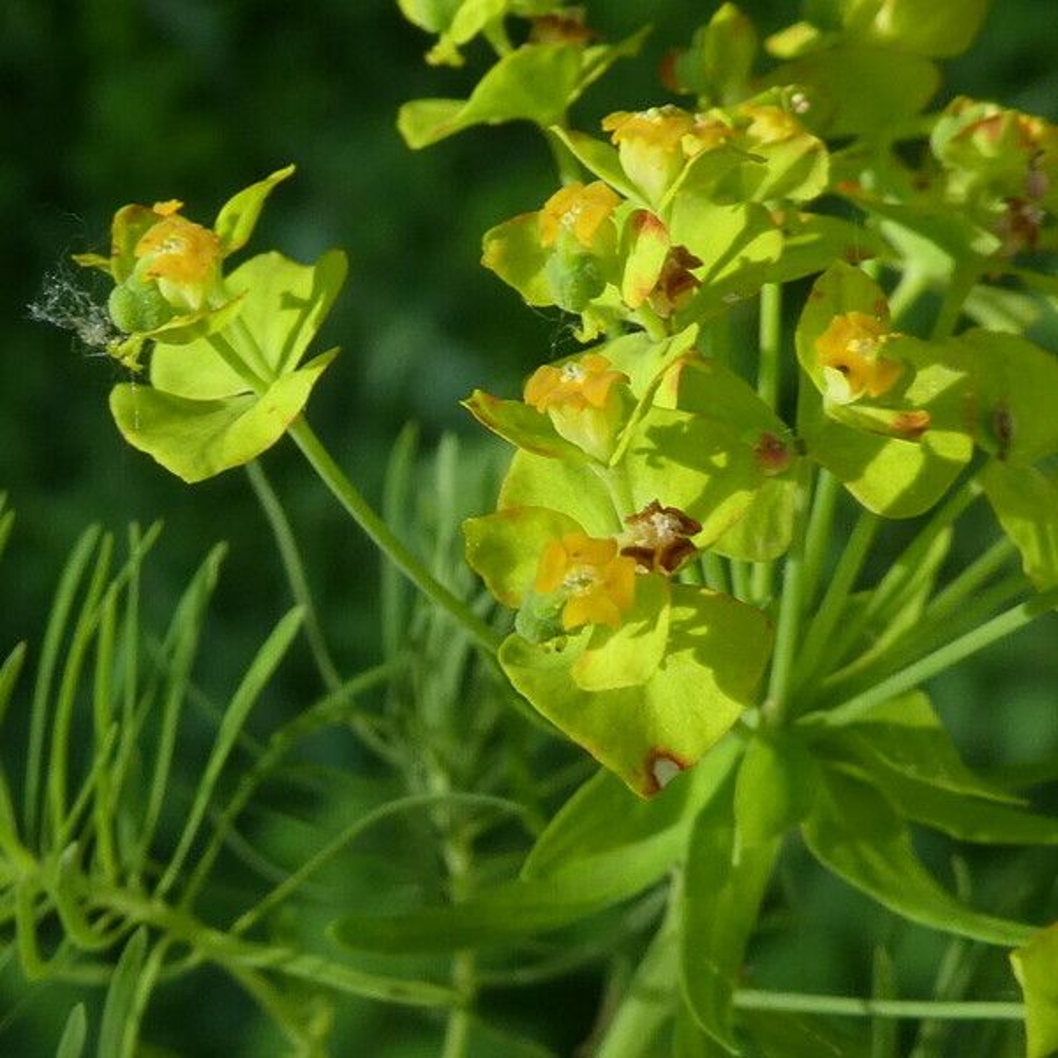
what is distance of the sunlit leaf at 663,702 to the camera The camera is 140 mm from the sunlit leaf at 663,702.
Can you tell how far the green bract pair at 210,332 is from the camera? The depth is 145 mm.
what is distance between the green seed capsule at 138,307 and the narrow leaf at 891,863 I'd say 45 mm.
